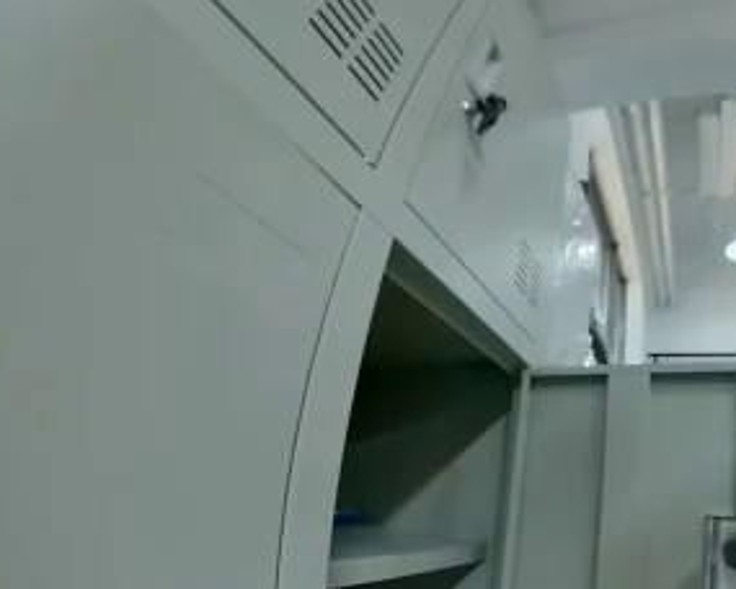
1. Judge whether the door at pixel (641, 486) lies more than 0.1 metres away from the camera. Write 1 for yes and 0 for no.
1
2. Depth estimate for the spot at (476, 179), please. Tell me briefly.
About 0.357 metres from the camera.
